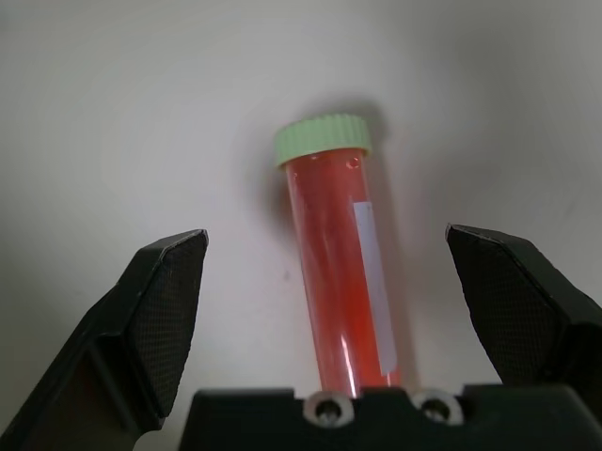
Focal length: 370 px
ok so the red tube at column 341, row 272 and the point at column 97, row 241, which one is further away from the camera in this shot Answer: the point at column 97, row 241
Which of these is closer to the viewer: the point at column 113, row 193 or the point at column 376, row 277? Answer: the point at column 376, row 277
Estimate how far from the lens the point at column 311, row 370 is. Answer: 13.6 centimeters
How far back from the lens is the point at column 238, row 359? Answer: 13.7 centimeters
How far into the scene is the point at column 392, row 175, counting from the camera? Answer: 13.6 centimeters
